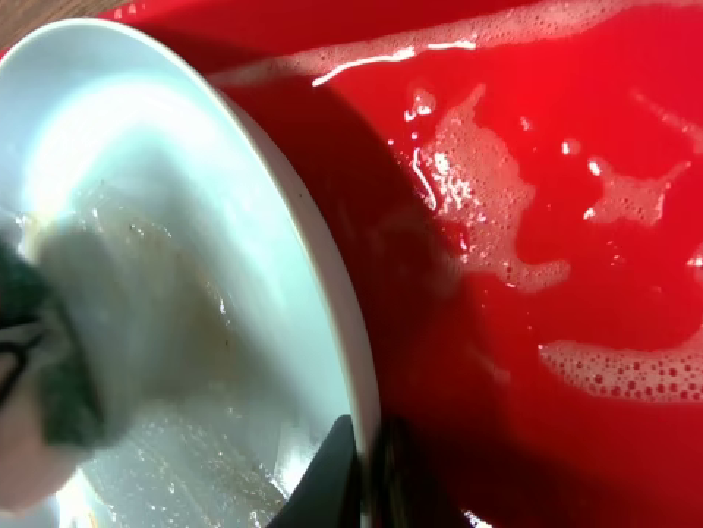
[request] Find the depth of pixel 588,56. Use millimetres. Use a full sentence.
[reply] Seen from the camera, pixel 588,56 lies at a depth of 70 millimetres.
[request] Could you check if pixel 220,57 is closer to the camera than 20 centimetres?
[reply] yes
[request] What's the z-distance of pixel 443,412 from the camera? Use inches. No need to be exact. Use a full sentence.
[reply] The distance from the camera to pixel 443,412 is 4 inches.
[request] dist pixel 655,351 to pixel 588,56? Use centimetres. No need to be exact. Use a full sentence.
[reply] Taking depth into account, pixel 655,351 and pixel 588,56 are 5 centimetres apart.
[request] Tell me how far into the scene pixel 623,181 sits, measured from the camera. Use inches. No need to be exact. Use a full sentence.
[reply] Pixel 623,181 has a depth from the camera of 3 inches.
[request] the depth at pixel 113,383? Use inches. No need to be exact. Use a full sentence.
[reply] From where the picture was taken, pixel 113,383 is about 6 inches away.
